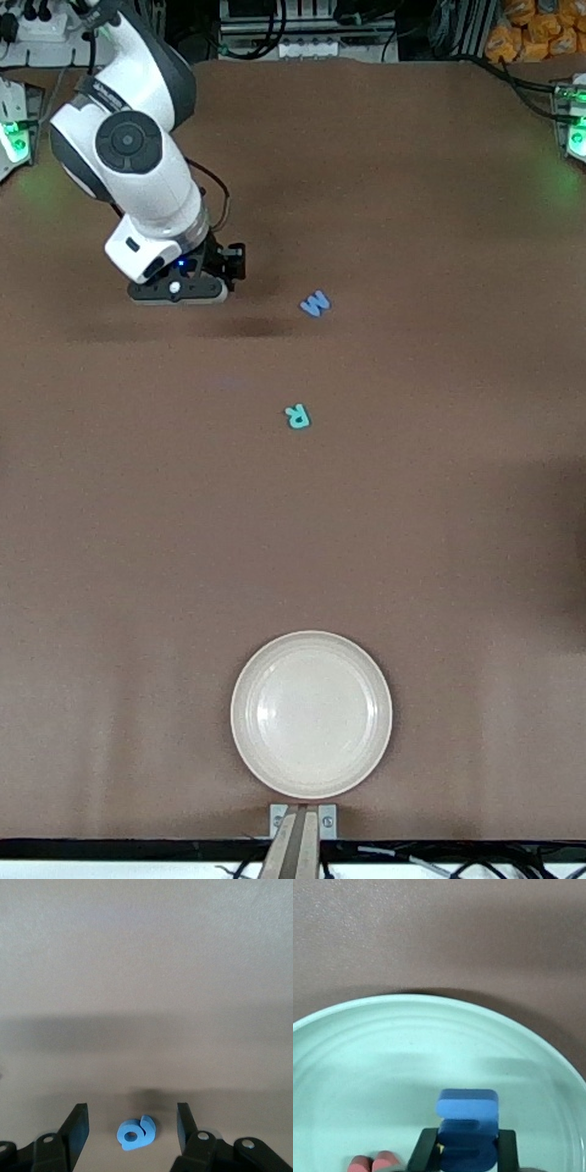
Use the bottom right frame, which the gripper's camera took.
0.31m — is the blue E-shaped lowercase letter seen at (468, 1124) closer than that to the camera? Yes.
Range to point (559, 1019) in m? 0.189m.
Estimate the distance from the camera to the green plate seen at (303, 1085). Answer in m. 0.206m.
